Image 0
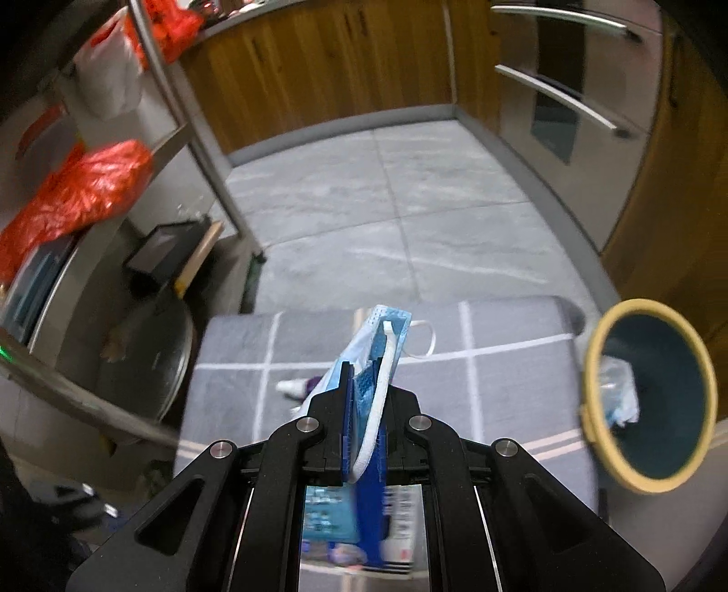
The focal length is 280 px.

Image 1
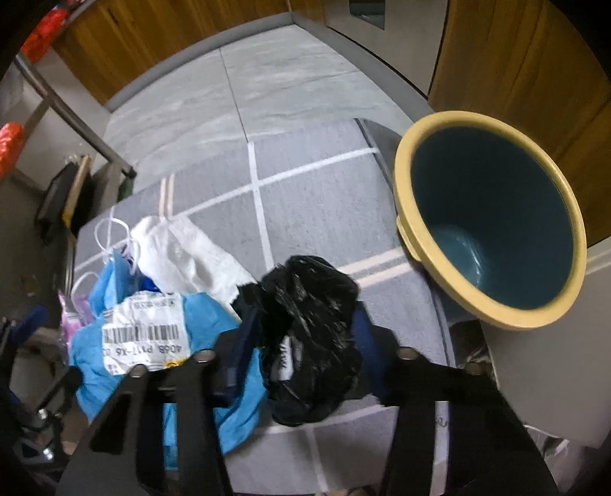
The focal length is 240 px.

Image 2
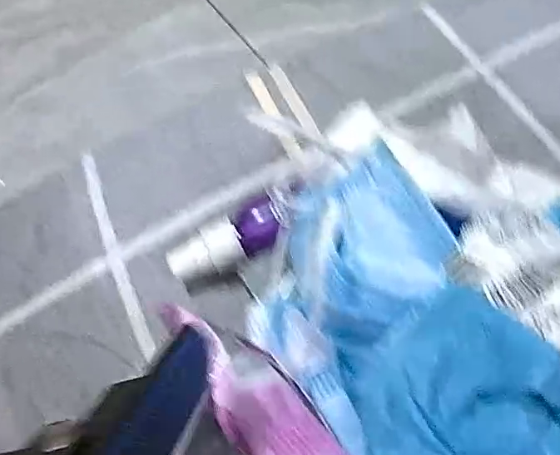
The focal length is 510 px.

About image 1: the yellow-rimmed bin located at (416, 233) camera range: 16.8 centimeters.
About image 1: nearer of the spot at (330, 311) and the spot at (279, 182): The spot at (330, 311).
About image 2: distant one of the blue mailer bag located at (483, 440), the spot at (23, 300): The spot at (23, 300).
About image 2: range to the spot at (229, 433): 13.3 centimeters.
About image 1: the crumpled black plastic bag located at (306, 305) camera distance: 10.6 centimeters.
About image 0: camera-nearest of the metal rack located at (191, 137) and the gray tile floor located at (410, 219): The metal rack.
